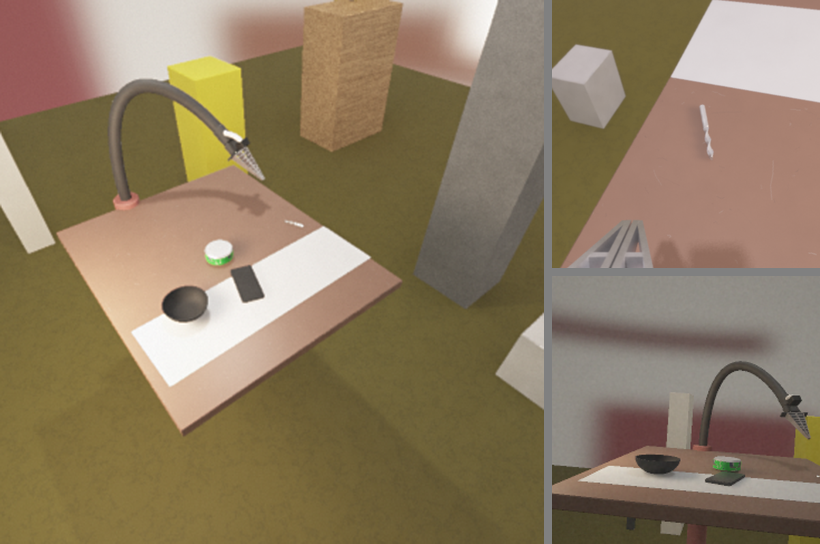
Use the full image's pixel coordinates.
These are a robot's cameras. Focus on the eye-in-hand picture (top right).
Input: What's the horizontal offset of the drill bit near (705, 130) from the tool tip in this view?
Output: Right by 4.6 centimeters
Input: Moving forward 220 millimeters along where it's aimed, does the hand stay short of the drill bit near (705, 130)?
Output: No
